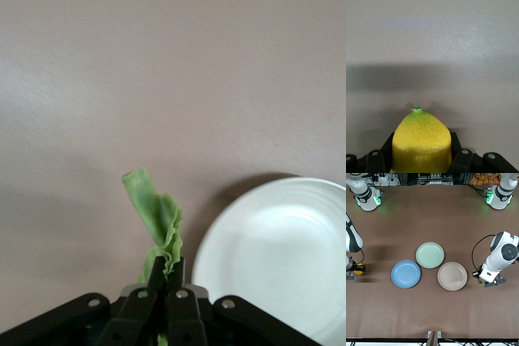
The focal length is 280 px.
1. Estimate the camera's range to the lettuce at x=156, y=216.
6.6 inches
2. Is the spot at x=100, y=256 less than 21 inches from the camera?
Yes
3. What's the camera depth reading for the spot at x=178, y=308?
4.2 inches
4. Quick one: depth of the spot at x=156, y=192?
6.8 inches
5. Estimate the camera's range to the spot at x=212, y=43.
10.0 inches
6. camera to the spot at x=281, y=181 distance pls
9.7 inches
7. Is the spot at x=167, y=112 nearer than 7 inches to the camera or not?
No
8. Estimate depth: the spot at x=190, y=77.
10.1 inches
